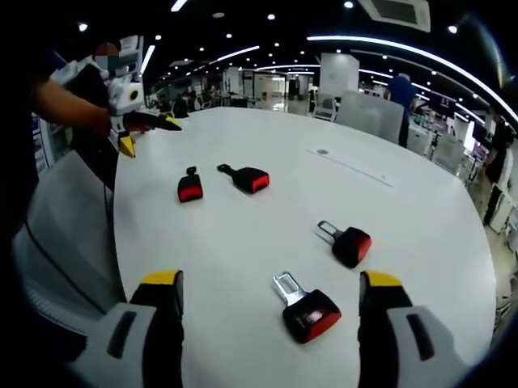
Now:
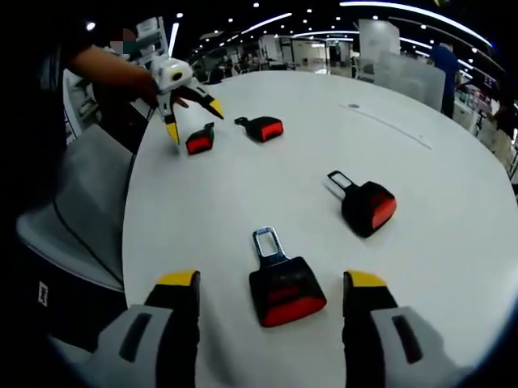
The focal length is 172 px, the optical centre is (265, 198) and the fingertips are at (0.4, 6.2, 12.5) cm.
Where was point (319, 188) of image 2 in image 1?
[310, 236]
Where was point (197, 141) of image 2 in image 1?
[189, 189]
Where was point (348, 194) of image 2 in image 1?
[336, 238]
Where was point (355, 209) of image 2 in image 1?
[343, 249]
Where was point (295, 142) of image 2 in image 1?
[280, 194]
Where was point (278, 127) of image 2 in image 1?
[266, 179]
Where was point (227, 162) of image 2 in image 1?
[222, 212]
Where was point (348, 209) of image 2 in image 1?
[337, 249]
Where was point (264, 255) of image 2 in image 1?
[287, 293]
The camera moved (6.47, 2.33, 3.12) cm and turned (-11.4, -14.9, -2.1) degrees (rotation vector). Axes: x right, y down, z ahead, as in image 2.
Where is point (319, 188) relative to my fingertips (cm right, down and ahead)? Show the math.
Same point in image 1: (310, 236)
Lens distortion: small
Corrected for the turn = (310, 236) rotated by (11.4, 14.9, 2.1) degrees = (360, 206)
Shift in x = 360 - 319 = 41 px
Pixels from centre = 360 - 265 = 95 px
Depth = (focal length · move right - pixels from centre · move ahead) / shift = (172 · 6.47 - 95 · 3.12) / 41 = (1112.84 - 296.4) / 41 = 816.44 / 41 = 19.9 cm
Right of the camera ≈ 6.5 cm
Down from the camera ≈ -1.2 cm
Offset = (right, down, depth) - fingertips = (6.5, -1.2, 19.9) - (0.4, 6.2, 12.5) = (6.1, -7.4, 7.4) cm
Between the fingers? no
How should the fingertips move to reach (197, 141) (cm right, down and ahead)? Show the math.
Same point in image 1: (189, 189)
Lens distortion: small
Corrected for the turn = (189, 189) rotated by (11.4, 14.9, 2.1) degrees = (238, 154)
Shift in x = 238 - 197 = 41 px
Pixels from centre = 238 - 265 = -27 px
Depth = (focal length · move right - pixels from centre · move ahead) / shift = (172 · 6.47 - (-27) · 3.12) / 41 = (1112.84 - (-84.24)) / 41 = 1197.08 / 41 = 29.2 cm
Right of the camera ≈ -12.7 cm
Down from the camera ≈ -10.9 cm
Offset = (right, down, depth) - fingertips = (-12.7, -10.9, 29.2) - (0.4, 6.2, 12.5) = (-13.1, -17.1, 16.7) cm
Between the fingers? no
